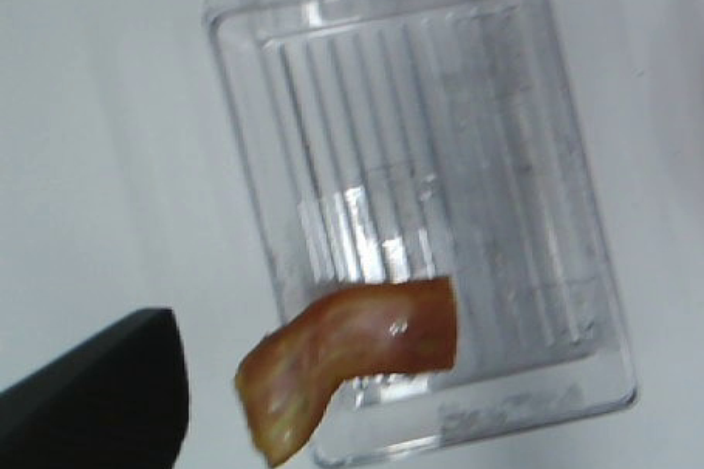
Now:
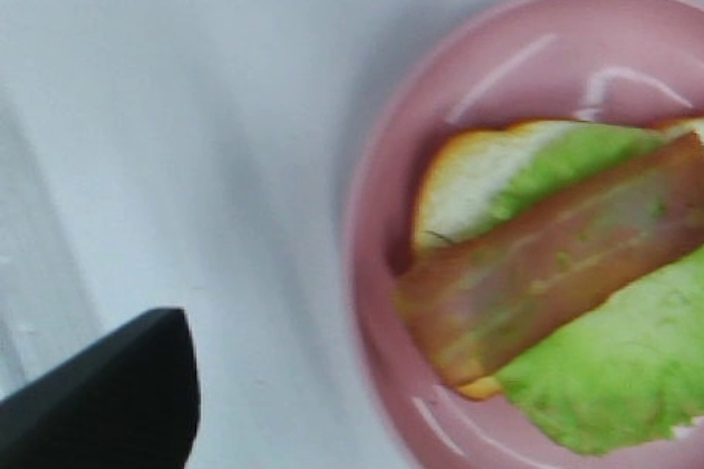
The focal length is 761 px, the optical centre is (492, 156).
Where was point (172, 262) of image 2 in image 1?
[630, 54]
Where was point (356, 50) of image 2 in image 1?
out of view
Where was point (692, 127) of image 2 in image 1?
out of view
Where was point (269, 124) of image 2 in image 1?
out of view
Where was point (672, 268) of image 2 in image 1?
out of view
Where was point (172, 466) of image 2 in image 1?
on the gripper
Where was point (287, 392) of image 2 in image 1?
[699, 165]
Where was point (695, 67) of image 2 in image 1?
out of view
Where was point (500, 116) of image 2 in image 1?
out of view
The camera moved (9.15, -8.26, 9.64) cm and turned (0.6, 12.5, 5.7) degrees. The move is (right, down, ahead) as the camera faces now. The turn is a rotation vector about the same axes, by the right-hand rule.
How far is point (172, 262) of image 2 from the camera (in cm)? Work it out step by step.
Same point in image 1: (630, 54)
Lens distortion: small
With the camera's turn undone = (630, 54) rotated by (-0.6, -12.5, -5.7) degrees = (452, 59)
Parallax in x = 452 − 172 = 280 px
Pixels from centre = 452 − 492 = -40 px
Depth = (focal length × move right − pixels from centre × move ahead) / parallax = (761 × 9.15 − (-40) × 9.64) / 280 = (6963.15 − (-385.6)) / 280 = 7348.75 / 280 = 26.2 cm
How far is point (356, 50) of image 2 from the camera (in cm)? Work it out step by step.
Same point in image 1: out of view, so can't triangulate
Depth ≈ 28.2 cm
